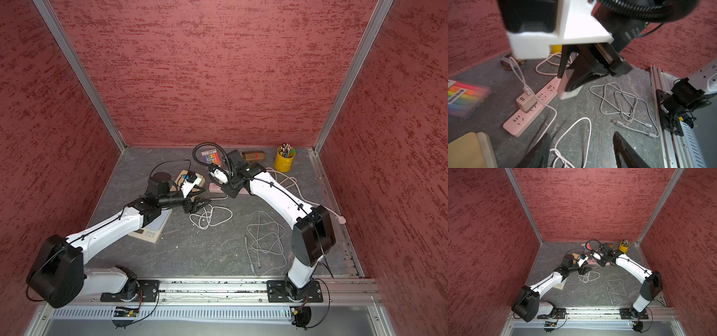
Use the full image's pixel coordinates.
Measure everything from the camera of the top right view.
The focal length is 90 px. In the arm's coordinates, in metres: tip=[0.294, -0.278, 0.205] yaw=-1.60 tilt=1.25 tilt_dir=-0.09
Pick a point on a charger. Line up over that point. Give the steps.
Charger: pixel (526, 101)
Where the gripper would land: (568, 162)
Offset right in the image ≈ -0.120 m
Offset up in the image ≈ 0.106 m
Image right, in the arm's axes = (cos(yaw), sin(yaw)) = (cos(-1.60), sin(-1.60)) = (-0.029, -1.000)
Image up, in the arm's axes = (-sin(yaw), cos(yaw)) = (1.000, -0.029)
Move = offset right * image right + offset up * image up = -0.120 * (-0.029, -1.000) + 0.106 * (1.000, -0.029) = (0.109, 0.117) m
New position = tip + move = (0.294, -0.278) + (0.109, 0.117) = (0.403, -0.161) m
Distance to move = sqrt(0.109^2 + 0.117^2) = 0.160 m
Lined up before the move (within 0.02 m)? 0.160 >= 0.02, so no
